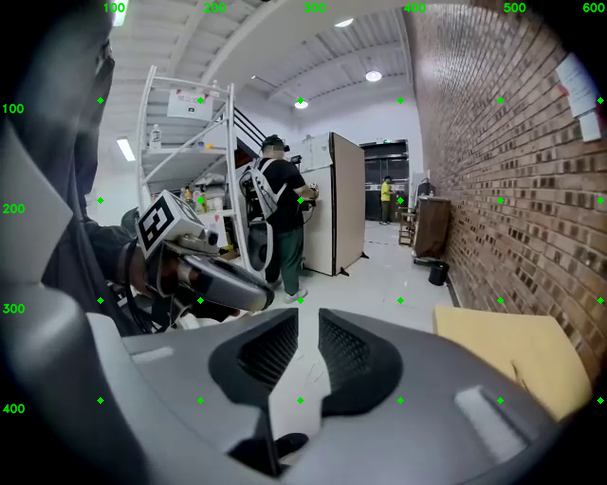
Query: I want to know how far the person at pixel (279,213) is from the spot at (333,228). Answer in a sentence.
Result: The distance of the person at pixel (279,213) from the spot at (333,228) is about 2.4 feet.
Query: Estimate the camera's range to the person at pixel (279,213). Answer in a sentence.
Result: The camera's distance to the person at pixel (279,213) comes out to 3.9 feet.
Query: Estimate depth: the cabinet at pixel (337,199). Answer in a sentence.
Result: Relative to the camera, the cabinet at pixel (337,199) sits at a depth of 5.2 feet.
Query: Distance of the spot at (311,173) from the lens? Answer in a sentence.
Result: The spot at (311,173) has a depth from the camera of 5.3 feet.
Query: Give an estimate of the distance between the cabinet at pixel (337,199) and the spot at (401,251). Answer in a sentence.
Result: The actual distance between the cabinet at pixel (337,199) and the spot at (401,251) is close to 6.1 feet.
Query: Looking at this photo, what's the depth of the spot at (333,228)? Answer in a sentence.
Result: The photo places the spot at (333,228) at a depth of 5.5 feet.
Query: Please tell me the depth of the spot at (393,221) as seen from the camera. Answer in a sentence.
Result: The range from the camera to the spot at (393,221) is 15.3 feet.
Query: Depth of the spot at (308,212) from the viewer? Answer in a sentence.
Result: The distance from the camera to the spot at (308,212) is 5.5 feet.
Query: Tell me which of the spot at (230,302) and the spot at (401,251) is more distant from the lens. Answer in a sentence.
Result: Comparing the spot at (401,251) and the spot at (230,302), the more distant object is the spot at (401,251).
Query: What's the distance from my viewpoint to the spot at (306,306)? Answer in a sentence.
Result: The spot at (306,306) sits 4.5 feet from the camera.
